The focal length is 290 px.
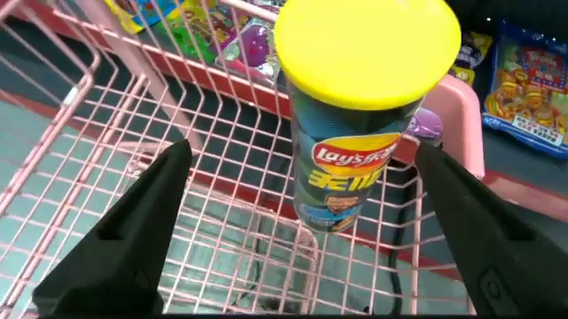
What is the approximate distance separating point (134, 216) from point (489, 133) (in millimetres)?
525

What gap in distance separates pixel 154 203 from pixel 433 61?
10.8 centimetres

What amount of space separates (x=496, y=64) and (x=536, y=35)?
4.39 inches

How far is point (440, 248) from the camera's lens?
0.785 m

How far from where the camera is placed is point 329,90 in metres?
0.104

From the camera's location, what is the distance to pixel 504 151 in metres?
0.444

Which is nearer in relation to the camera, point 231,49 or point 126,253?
point 126,253

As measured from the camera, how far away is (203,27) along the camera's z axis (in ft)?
1.561

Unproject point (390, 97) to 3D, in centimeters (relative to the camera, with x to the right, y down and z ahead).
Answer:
(3.8, -2.4, 10.2)

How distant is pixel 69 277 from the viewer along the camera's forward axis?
0.220 feet

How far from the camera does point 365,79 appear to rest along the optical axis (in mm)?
104

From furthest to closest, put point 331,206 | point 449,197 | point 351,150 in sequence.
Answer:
point 331,206 > point 351,150 > point 449,197

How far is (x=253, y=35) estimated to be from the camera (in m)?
0.468

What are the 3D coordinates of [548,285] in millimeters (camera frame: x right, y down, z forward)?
(59, 27, 65)

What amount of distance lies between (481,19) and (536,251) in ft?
2.016

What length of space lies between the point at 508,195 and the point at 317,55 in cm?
48.9

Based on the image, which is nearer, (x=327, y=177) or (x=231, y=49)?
(x=327, y=177)

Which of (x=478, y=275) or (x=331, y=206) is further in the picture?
(x=331, y=206)

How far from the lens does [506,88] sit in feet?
1.513

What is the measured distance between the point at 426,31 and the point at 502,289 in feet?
0.291

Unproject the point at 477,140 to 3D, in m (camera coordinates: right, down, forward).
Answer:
(0.133, -0.017, 0.198)

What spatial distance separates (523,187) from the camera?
432 millimetres

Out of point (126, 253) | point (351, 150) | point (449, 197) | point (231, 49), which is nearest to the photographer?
point (126, 253)
